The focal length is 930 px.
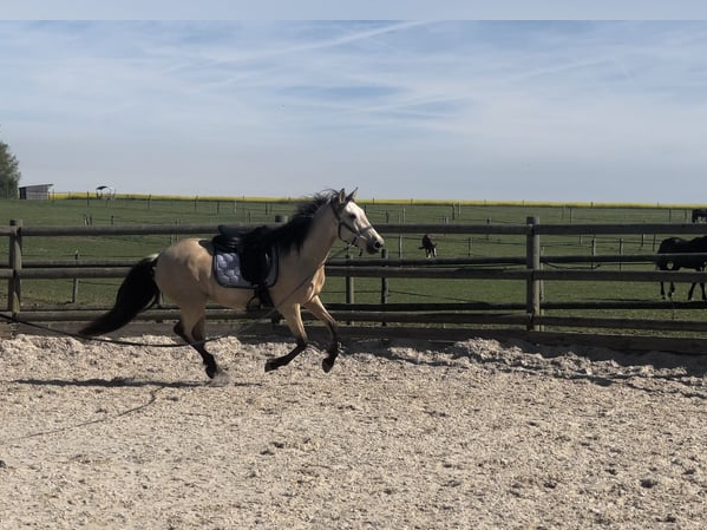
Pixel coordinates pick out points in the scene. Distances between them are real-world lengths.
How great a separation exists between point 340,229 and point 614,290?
16.2 m

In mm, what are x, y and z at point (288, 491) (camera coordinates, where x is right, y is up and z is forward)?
(-345, -1203, 4929)

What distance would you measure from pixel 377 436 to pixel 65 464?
2074 mm

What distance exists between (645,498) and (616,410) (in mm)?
2664

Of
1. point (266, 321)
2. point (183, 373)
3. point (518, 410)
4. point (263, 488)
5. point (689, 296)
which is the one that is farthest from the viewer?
point (689, 296)

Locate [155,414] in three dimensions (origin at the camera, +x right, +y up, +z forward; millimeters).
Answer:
(-1545, -1168, 7241)

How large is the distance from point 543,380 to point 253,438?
11.1 feet

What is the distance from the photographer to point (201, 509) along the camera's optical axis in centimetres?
459

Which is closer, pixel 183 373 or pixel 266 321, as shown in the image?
pixel 183 373

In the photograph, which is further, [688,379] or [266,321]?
[266,321]

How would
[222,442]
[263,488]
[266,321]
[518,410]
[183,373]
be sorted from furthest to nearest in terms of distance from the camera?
1. [266,321]
2. [183,373]
3. [518,410]
4. [222,442]
5. [263,488]

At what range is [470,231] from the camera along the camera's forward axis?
35.1 feet

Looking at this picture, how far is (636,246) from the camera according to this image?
42113mm

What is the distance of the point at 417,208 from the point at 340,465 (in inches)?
2516

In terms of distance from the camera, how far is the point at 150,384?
28.2ft

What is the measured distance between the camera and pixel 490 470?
5434 mm

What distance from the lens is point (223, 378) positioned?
8601 mm

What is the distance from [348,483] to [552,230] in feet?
19.3

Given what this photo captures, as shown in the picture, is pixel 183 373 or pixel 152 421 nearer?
pixel 152 421

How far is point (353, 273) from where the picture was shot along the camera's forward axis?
1097 cm

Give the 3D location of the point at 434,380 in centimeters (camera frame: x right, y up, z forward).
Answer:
(77, -109, 880)

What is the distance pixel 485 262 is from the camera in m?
11.4

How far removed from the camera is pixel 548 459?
5690 mm
